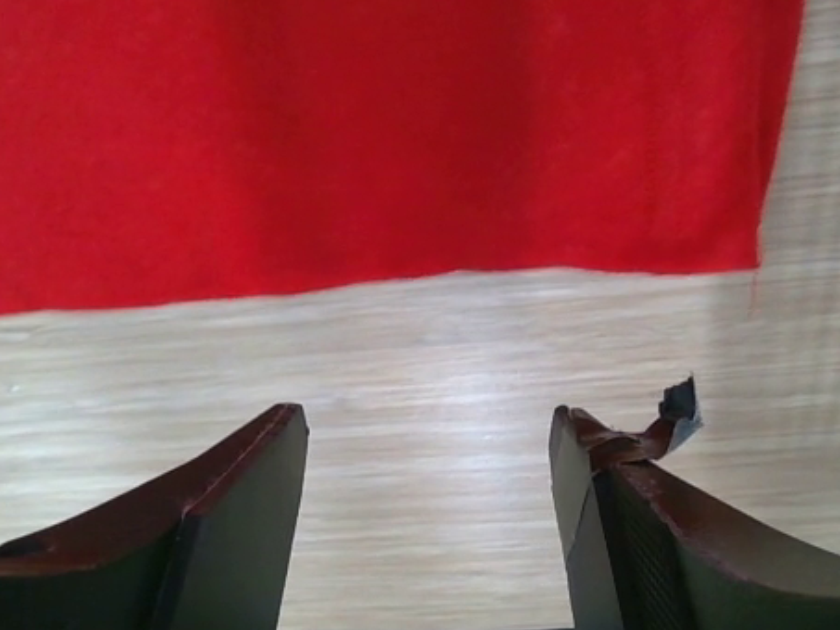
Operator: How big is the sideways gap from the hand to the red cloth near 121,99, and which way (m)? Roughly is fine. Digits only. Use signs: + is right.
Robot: -0.06
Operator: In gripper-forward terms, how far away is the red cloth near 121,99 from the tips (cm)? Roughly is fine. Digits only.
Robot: 5
